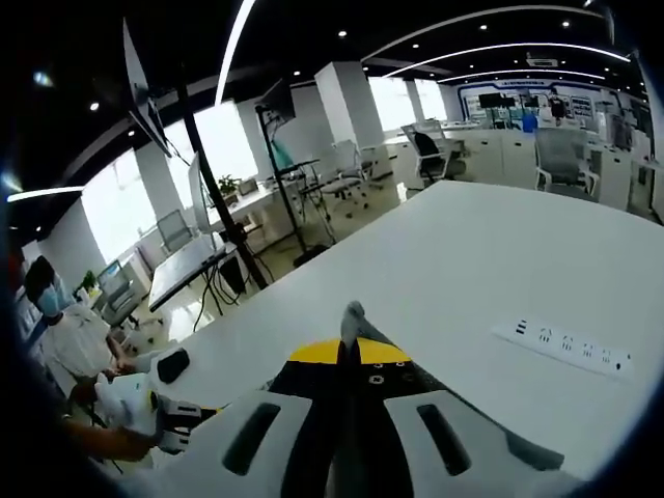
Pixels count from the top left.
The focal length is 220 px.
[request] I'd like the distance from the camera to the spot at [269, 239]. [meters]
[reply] 2.90 metres.
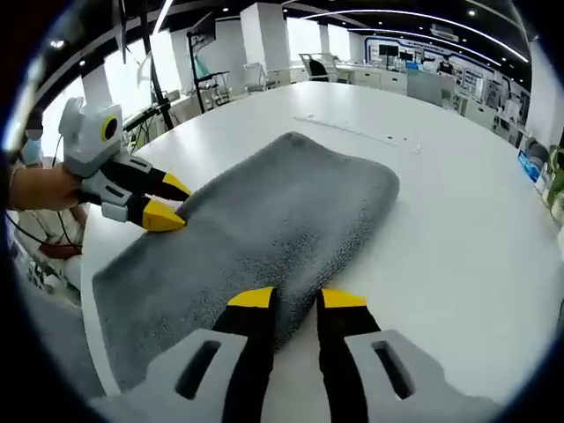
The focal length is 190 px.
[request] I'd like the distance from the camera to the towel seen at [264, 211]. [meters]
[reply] 0.17 metres.
